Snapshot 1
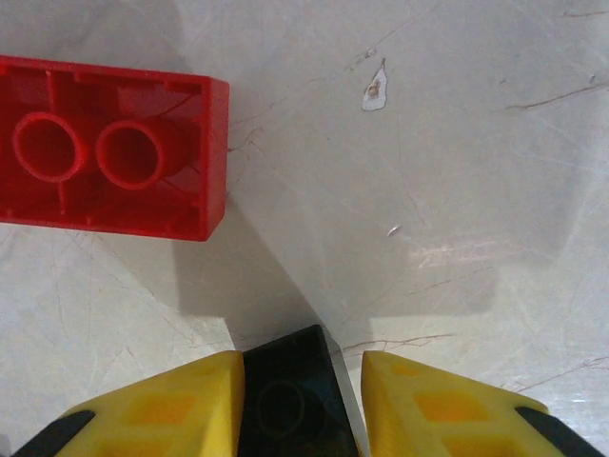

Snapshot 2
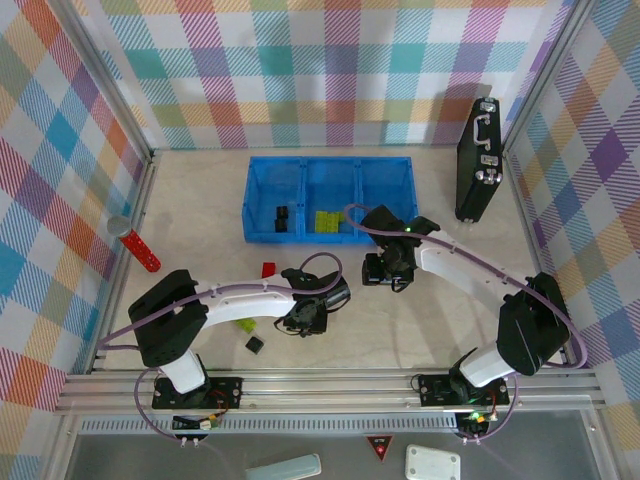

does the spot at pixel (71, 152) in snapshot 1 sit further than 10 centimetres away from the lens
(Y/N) N
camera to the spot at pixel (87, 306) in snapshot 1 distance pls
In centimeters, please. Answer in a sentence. Seen from the camera, the spot at pixel (87, 306) in snapshot 1 lies at a depth of 11 centimetres.
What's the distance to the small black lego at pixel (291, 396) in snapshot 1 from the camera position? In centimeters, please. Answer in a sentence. In camera coordinates, the small black lego at pixel (291, 396) in snapshot 1 has a depth of 8 centimetres.
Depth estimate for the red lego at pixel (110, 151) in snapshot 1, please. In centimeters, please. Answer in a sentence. The red lego at pixel (110, 151) in snapshot 1 sits 7 centimetres from the camera.
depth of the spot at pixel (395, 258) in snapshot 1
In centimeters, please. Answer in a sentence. The depth of the spot at pixel (395, 258) in snapshot 1 is 10 centimetres.
